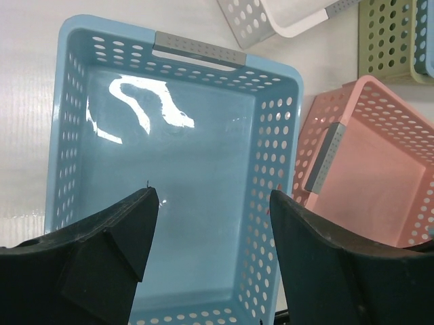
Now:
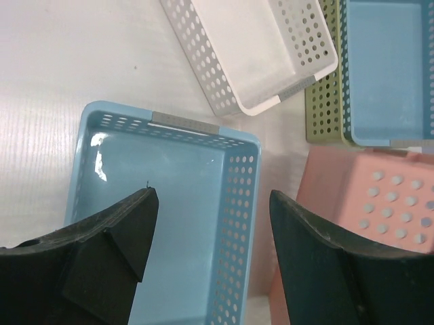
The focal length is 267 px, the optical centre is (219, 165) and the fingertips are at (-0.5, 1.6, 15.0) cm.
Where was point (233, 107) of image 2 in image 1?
[263, 28]
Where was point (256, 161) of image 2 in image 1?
[296, 103]
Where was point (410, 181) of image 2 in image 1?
out of view
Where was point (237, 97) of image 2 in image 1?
[267, 11]
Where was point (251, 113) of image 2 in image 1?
[289, 34]
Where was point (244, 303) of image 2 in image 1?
[277, 277]
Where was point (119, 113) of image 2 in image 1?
[109, 33]
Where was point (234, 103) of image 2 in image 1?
[264, 23]
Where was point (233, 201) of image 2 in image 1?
[264, 168]
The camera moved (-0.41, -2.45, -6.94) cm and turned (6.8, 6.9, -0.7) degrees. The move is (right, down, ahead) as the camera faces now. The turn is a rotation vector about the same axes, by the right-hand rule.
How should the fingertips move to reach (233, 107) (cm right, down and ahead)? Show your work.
Match in image 1: (263, 28)
Lens distortion: small
Without the rotation = (263, 28) rotated by (-6.8, -6.9, 0.7) degrees = (230, 68)
Parallax in y = 68 − 107 = -39 px
Pixels from centre = 68 − 165 = -97 px
Depth = (focal length × move down − pixels from centre × move ahead) ÷ parallax = (267 × (-2.45) − (-97) × (-6.94)) ÷ (-39) = (-654.15 − 673.18) ÷ (-39) = -1327.33 ÷ (-39) = 34.0 cm
Right of the camera = (x − centre x) × depth ÷ focal length = (233 − 219) × 34.0 ÷ 267 = 1.8 cm
Down from the camera = (y − centre y) × depth ÷ focal length = (107 − 165) × 34.0 ÷ 267 = -7.4 cm
From the fingertips = (right, down, depth) − fingertips = (1.8, -7.4, 34.0) − (-0.5, 1.6, 15.0) = (2.3, -9.0, 19.0) cm
Would the fingertips close on that exact spot? no
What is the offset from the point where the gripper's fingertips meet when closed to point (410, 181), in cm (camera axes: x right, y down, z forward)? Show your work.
Match in image 1: out of view, so can't triangulate
Depth ≈ 25.9 cm
Right of the camera ≈ 18.8 cm
Down from the camera ≈ 1.6 cm
From the fingertips = (right, down, depth) − fingertips = (18.8, 1.6, 25.9) − (-0.5, 1.6, 15.0) = (19.3, 0.0, 10.9) cm
Would the fingertips close on that exact spot? no
